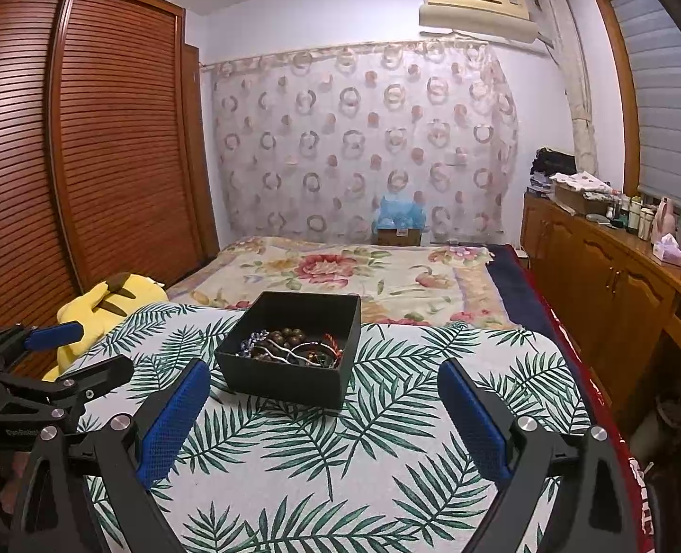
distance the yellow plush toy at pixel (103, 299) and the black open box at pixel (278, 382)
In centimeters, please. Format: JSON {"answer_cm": 67.0}
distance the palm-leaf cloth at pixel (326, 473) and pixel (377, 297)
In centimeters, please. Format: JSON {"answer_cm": 84.5}
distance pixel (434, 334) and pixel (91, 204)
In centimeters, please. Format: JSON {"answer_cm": 107.6}
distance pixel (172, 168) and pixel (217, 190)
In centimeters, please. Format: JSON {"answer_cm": 116.2}
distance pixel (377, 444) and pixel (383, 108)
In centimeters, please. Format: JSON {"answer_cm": 209.9}
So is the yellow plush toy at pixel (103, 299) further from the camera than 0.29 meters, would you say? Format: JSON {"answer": true}
